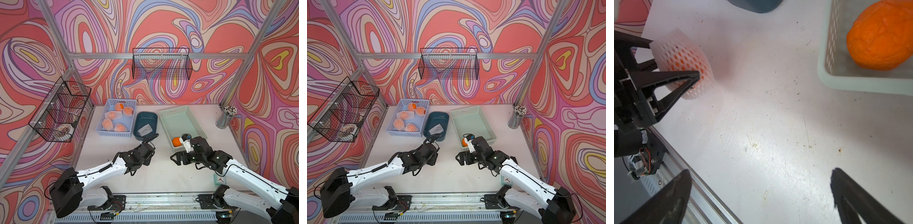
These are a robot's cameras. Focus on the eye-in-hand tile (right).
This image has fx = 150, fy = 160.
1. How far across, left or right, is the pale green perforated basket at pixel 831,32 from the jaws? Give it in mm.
73 millimeters right
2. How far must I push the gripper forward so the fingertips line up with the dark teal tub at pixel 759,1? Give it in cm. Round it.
approximately 21 centimeters
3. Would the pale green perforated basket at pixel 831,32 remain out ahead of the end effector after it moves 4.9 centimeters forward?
yep
